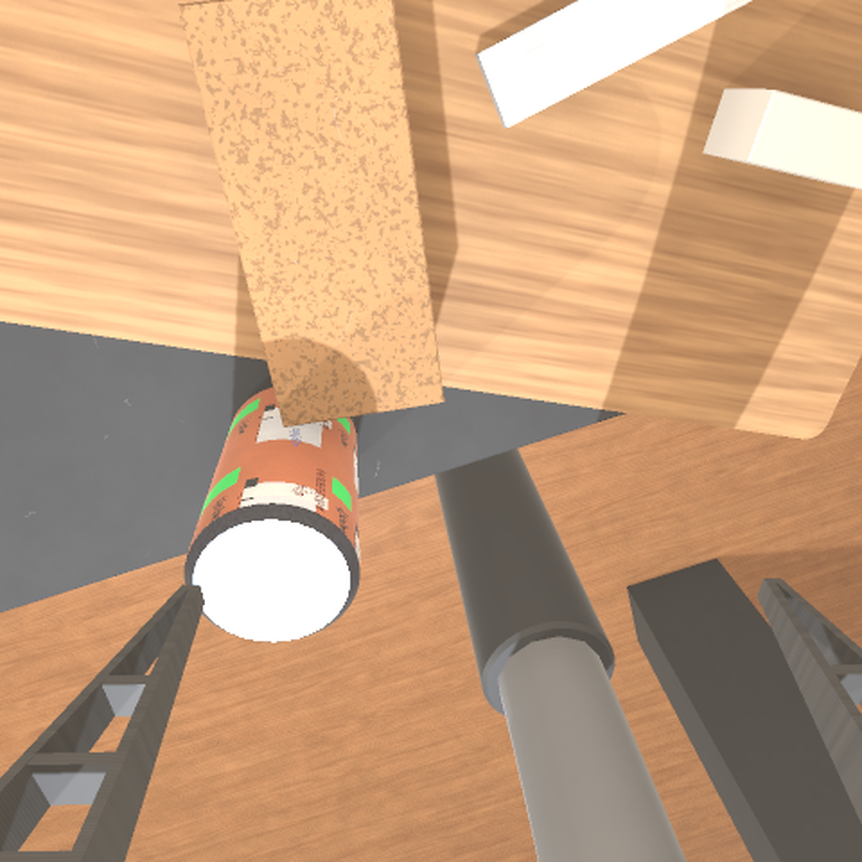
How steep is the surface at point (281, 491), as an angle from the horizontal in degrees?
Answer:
90 deg
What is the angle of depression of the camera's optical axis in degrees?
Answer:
63 deg
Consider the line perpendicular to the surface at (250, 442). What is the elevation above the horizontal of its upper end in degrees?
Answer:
0 deg
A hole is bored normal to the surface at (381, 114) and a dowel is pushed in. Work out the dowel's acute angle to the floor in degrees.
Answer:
90 deg
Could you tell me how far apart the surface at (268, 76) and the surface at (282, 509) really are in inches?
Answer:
6 inches
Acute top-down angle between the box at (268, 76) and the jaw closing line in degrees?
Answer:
83 deg
